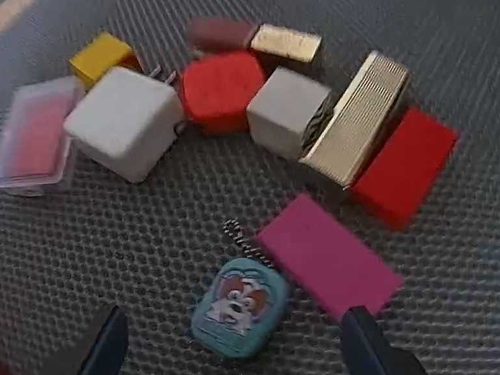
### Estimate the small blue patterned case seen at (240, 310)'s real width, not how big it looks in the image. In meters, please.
0.032 m

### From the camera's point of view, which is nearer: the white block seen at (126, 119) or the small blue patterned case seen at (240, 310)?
the small blue patterned case

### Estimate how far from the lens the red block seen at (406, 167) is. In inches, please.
7.0 in

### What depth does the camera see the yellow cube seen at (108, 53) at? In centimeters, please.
21.5 cm

